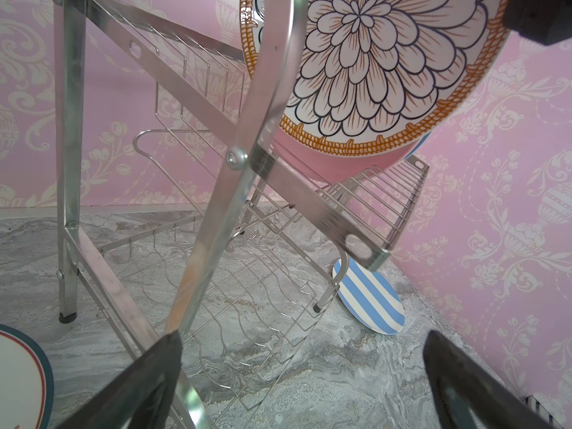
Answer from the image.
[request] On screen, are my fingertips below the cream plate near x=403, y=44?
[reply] Yes
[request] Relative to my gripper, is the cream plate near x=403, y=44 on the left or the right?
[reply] Right
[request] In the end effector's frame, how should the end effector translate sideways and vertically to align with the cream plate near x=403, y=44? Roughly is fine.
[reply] 0.08 meters right, 0.10 meters up
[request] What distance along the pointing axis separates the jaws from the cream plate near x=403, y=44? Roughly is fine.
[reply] 0.17 meters
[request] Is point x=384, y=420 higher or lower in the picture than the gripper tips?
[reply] Lower
